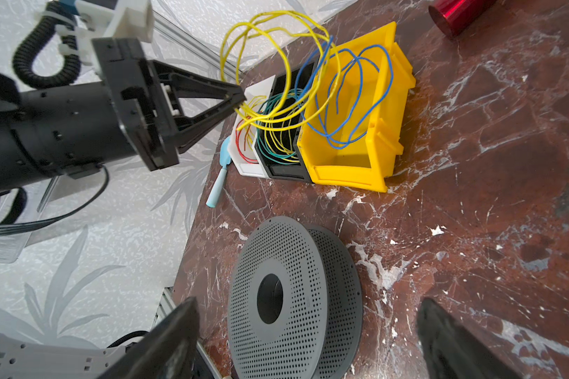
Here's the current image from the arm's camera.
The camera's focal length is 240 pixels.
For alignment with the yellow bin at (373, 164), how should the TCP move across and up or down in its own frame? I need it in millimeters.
79 mm right, 24 mm down
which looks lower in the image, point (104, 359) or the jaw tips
point (104, 359)
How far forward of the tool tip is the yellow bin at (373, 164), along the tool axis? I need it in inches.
7.0 in
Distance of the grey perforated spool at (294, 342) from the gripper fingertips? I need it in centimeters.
20.3 cm
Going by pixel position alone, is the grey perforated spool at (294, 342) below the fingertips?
yes
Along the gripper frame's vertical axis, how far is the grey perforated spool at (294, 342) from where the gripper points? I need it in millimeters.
182 mm down
